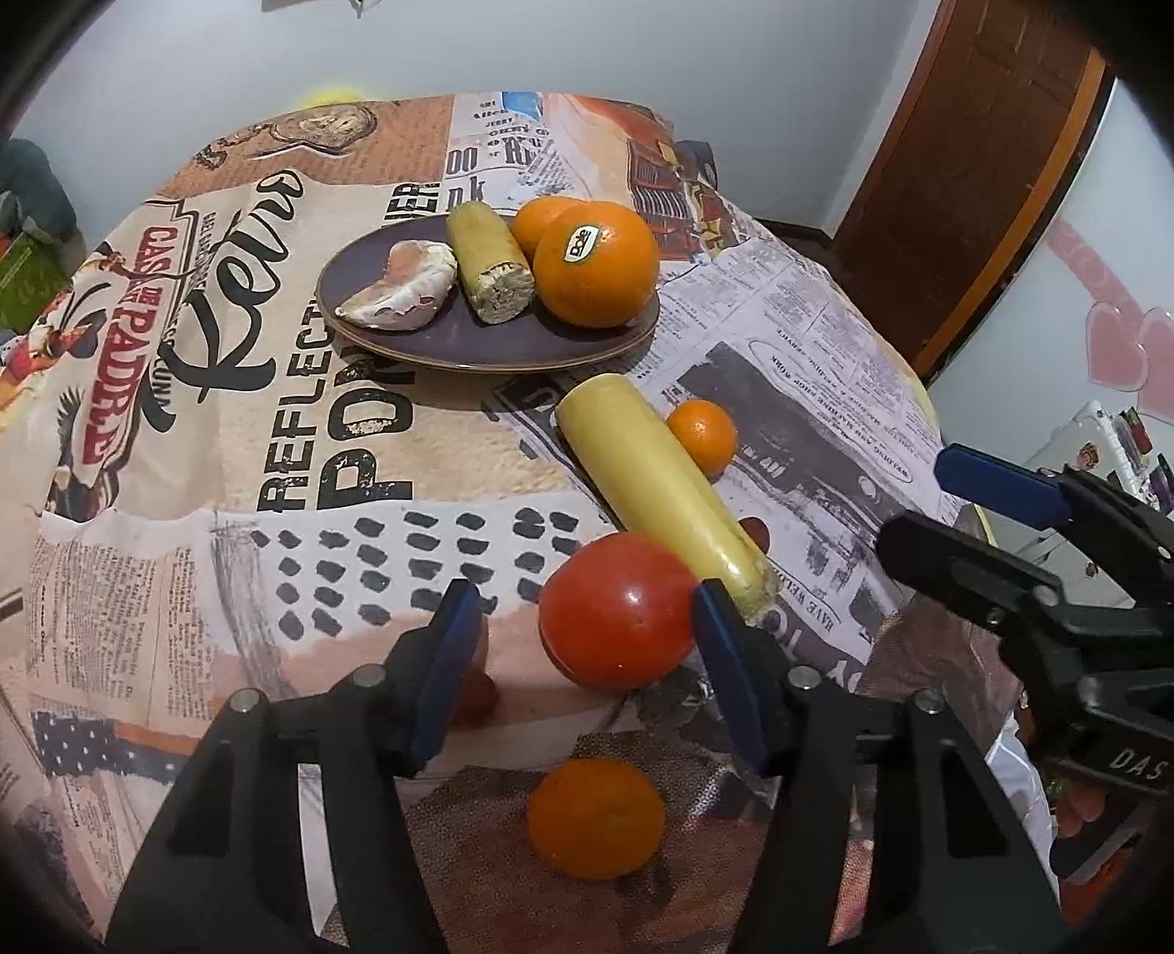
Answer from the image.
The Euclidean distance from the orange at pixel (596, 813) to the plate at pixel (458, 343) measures 7.7in.
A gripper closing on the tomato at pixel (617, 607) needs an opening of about 1.8in.
